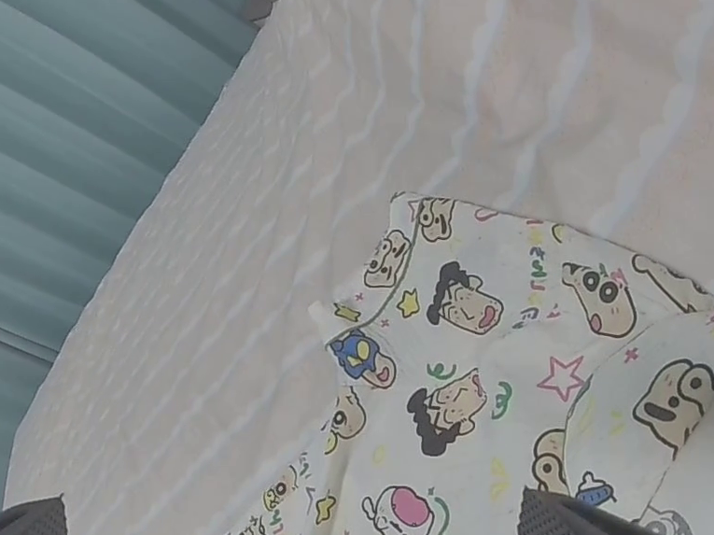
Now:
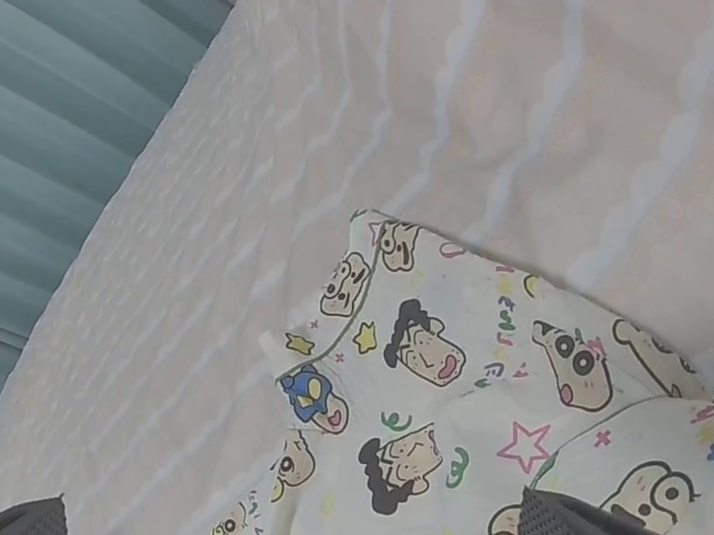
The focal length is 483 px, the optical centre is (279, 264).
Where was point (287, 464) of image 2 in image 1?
[340, 418]
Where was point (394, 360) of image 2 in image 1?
[437, 318]
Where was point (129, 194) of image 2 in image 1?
[162, 206]
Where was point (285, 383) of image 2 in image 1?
[334, 347]
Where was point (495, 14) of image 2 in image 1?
[514, 12]
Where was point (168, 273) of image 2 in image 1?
[208, 272]
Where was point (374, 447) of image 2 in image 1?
[422, 396]
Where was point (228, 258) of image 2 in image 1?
[269, 251]
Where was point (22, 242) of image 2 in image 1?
[53, 256]
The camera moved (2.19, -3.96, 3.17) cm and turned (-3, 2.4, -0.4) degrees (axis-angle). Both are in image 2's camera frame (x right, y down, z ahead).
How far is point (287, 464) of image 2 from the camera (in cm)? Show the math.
In image 1: (340, 418)
Lens distortion: too large to triangulate
Depth by eye ~ 29.7 cm
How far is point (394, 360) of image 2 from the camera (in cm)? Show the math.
In image 1: (437, 318)
Lens distortion: small
With the camera's turn undone = (437, 318) rotated by (3, -2.4, 0.4) degrees = (414, 293)
Shift in y = 293 - 360 = -67 px
Pixels from centre = 293 - 264 = 29 px
Depth = (focal length * move down - pixels from centre * move ahead) / shift = (483 * (-3.96) - 29 * 3.17) / (-67) = (-1912.68 - 91.93) / (-67) = -2004.61 / (-67) = 29.9 cm
